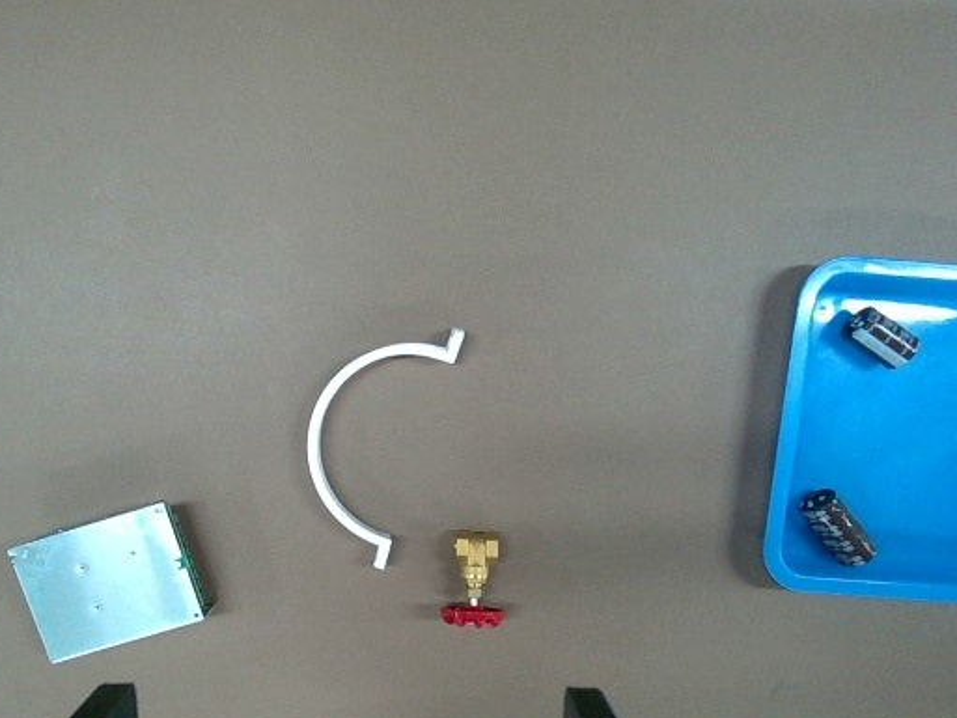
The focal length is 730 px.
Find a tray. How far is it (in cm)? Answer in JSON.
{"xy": [915, 446], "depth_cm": 58.9}
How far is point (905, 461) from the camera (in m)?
0.59
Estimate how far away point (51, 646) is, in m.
0.57
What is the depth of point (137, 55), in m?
0.55
